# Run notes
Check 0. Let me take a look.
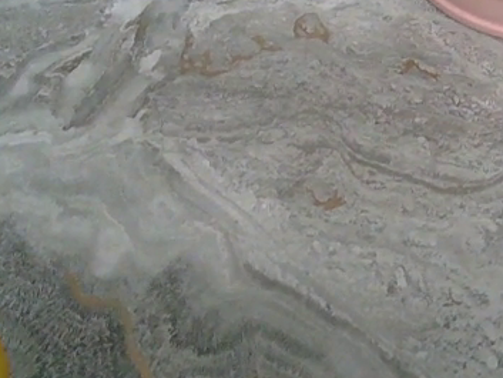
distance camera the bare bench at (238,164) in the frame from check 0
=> 178 mm
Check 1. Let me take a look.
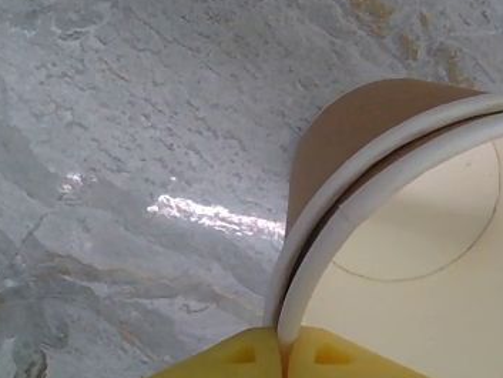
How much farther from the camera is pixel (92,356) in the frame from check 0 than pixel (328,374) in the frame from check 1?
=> 76 mm
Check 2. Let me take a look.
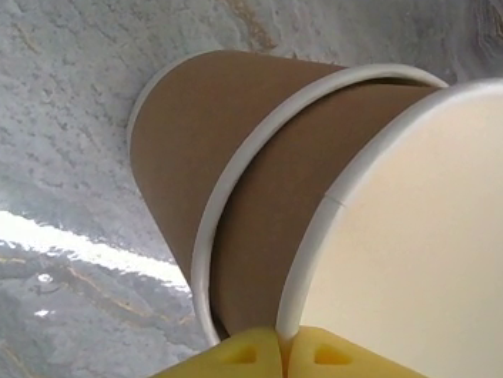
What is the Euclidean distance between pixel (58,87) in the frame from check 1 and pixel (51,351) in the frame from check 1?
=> 98 mm
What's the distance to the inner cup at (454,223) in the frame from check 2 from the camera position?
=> 143 mm
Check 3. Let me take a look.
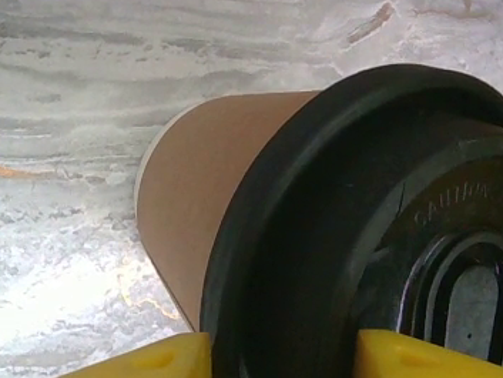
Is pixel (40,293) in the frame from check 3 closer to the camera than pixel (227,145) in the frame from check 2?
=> no
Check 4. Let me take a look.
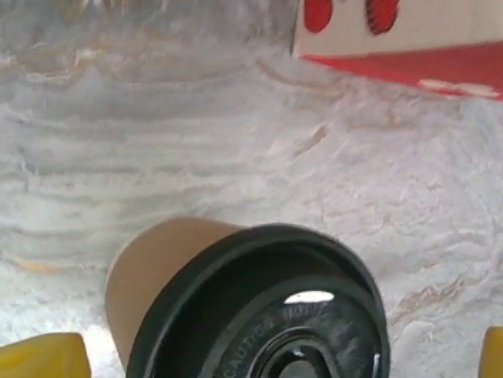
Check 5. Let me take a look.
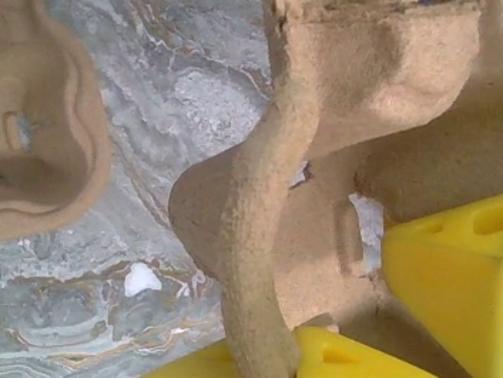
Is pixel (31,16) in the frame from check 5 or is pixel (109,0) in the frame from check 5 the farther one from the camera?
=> pixel (109,0) in the frame from check 5
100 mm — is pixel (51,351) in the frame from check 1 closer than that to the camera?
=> no
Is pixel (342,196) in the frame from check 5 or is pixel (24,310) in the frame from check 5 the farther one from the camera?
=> pixel (24,310) in the frame from check 5
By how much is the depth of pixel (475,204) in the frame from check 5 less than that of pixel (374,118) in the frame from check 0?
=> 66 mm
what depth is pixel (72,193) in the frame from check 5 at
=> 265 mm
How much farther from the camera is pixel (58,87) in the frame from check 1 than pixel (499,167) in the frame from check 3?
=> 78 mm
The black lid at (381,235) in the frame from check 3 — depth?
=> 86 mm
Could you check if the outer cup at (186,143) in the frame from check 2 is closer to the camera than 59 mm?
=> no
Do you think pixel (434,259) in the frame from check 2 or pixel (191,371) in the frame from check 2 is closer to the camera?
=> pixel (191,371) in the frame from check 2
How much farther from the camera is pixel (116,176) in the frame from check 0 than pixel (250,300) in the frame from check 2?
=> 82 mm
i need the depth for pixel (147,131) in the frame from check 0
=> 188 mm
